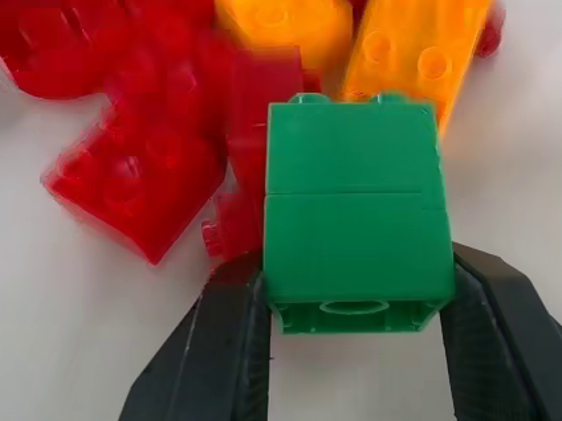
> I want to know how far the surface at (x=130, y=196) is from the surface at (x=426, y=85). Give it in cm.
Going straight from the surface at (x=130, y=196) to the surface at (x=426, y=85) covers 8.3 cm.
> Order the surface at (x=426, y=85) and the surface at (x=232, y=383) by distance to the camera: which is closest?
Of the surface at (x=426, y=85) and the surface at (x=232, y=383), the lower depth value goes to the surface at (x=232, y=383).
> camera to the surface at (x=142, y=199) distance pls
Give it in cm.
The picture puts the surface at (x=142, y=199) at a depth of 13.5 cm.
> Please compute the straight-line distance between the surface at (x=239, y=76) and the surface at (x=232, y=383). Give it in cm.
The segment joining the surface at (x=239, y=76) and the surface at (x=232, y=383) has a length of 9.1 cm.
